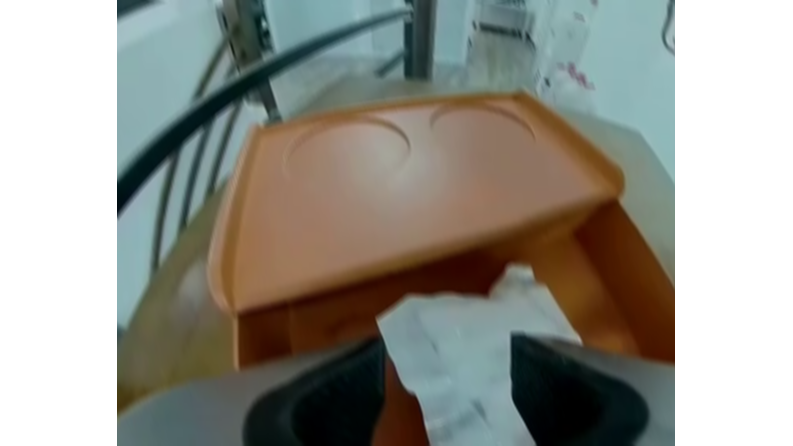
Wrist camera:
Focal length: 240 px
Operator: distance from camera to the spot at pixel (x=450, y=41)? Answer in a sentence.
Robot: The depth is 2.72 metres.
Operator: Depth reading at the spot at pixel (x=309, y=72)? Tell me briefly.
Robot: Around 3.05 metres.
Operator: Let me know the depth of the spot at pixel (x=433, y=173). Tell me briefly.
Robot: 0.14 metres.
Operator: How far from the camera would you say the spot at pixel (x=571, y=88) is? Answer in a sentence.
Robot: It's roughly 1.29 metres from the lens.
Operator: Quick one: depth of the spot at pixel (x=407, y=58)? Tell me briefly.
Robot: 1.02 metres.
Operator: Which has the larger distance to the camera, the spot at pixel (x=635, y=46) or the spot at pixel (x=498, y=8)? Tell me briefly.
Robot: The spot at pixel (x=498, y=8), by depth.
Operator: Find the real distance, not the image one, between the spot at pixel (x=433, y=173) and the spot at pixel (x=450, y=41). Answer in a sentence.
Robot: My estimate is 3.61 metres.
